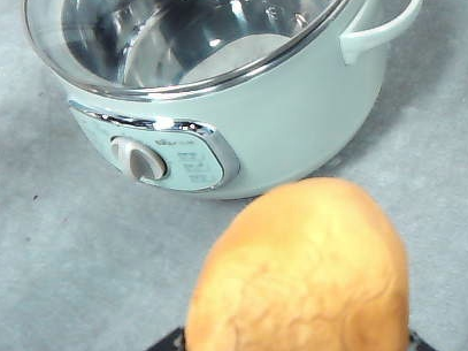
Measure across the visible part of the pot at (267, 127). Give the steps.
Physical span ~ 22.2 cm
Opposite edges: (61, 82), (382, 82)
Span in pixels = 382 - 61 = 321 px
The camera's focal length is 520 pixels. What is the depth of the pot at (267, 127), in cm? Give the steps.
Distance from the camera = focal length * physical span / span in pixels = 520 * 22.2 / 321 = 36.0 cm
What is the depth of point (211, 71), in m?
0.459
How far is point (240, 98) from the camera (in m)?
0.309
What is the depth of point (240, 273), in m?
0.102
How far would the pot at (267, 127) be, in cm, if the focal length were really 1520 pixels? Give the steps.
Distance from the camera = focal length * physical span / span in pixels = 1520 * 22.2 / 321 = 105.1 cm
